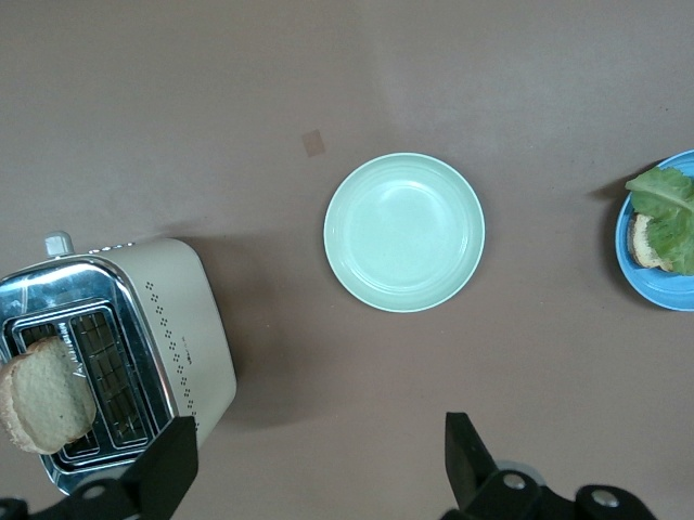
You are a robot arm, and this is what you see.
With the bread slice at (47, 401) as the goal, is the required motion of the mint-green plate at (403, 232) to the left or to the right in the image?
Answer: left
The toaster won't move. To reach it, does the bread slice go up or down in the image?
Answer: up
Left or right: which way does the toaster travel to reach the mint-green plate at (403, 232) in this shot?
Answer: right
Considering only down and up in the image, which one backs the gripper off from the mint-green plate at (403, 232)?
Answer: down
